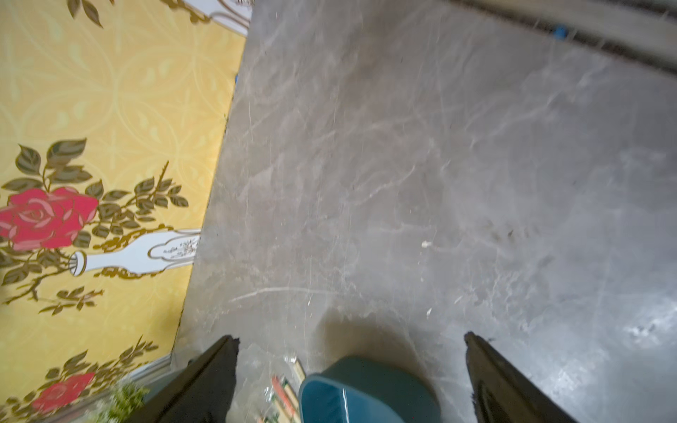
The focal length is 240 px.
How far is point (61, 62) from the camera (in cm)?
30.5
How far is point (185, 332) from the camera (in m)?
0.694
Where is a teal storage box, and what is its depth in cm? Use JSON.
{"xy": [363, 391], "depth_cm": 23.1}
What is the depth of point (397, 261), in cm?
27.0
